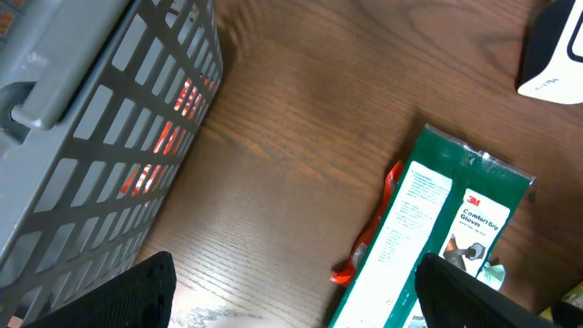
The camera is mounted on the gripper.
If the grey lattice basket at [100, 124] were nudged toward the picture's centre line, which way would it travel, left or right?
right
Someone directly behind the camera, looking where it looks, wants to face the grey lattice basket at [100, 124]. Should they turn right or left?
left
